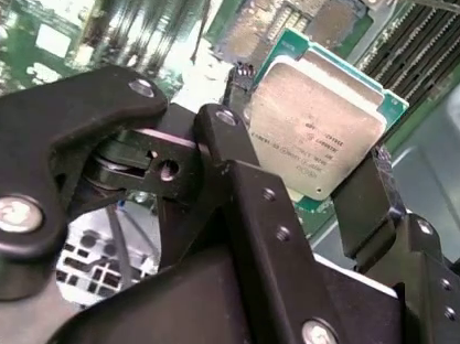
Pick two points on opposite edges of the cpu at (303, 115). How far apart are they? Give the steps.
Actual size ≈ 4.5 cm
Endpoints: (255, 83), (364, 156)
Size in the image = √((364 - 255)² + (156 - 83)²) = 131 px
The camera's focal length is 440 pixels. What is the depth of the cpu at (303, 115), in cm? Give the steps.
Depth = focal length × actual size / size in the image = 440 × 4.5 / 131 = 15.1 cm
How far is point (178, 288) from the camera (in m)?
0.071
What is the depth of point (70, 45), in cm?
21.7
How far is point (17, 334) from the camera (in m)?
0.061
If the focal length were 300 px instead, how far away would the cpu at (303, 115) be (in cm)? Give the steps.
Depth = focal length × actual size / size in the image = 300 × 4.5 / 131 = 10.3 cm
